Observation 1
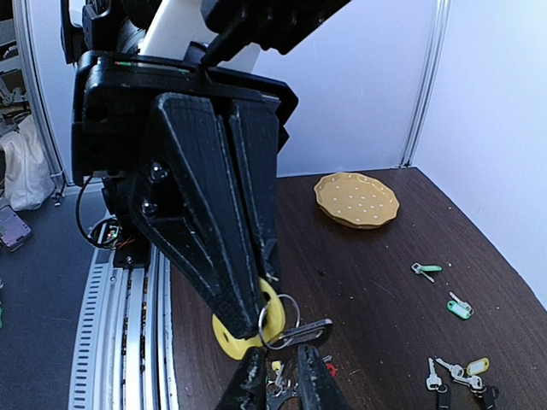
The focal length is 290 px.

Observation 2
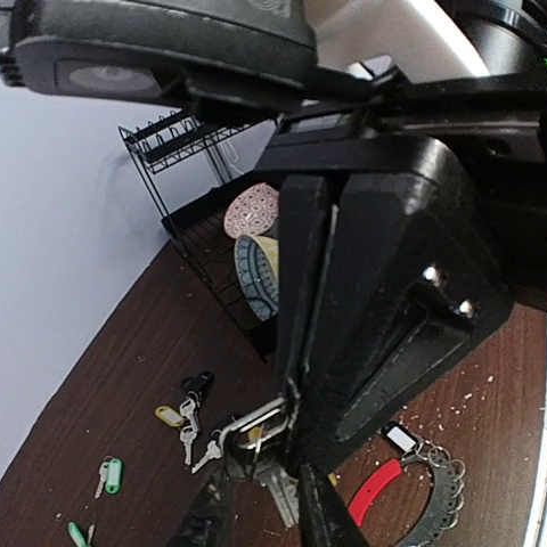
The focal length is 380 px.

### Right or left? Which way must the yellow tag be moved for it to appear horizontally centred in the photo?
right

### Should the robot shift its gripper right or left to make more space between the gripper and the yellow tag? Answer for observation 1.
left

